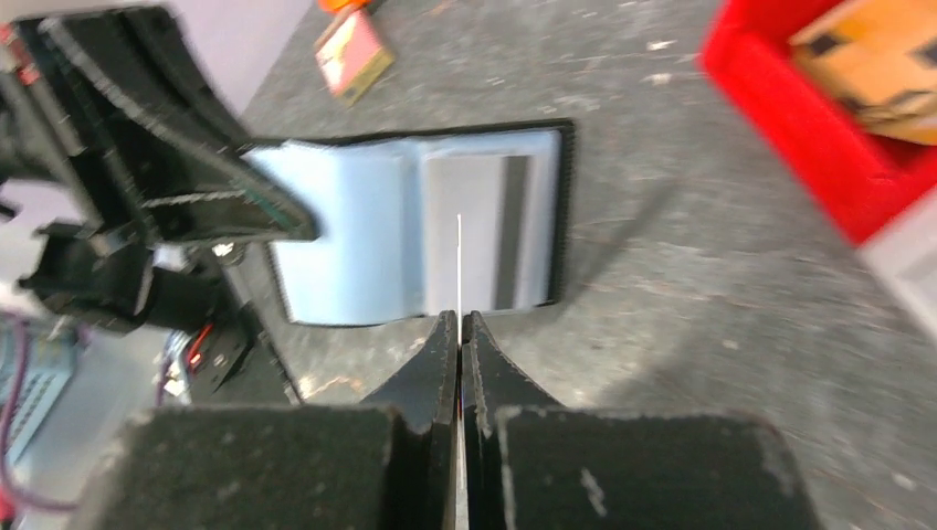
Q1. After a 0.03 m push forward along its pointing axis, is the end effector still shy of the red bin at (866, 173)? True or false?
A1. True

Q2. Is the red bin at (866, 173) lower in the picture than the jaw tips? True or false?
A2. False

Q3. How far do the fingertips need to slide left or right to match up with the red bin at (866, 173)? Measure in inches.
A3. 5.7 to the right

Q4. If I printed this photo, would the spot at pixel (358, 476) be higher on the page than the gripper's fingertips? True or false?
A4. False

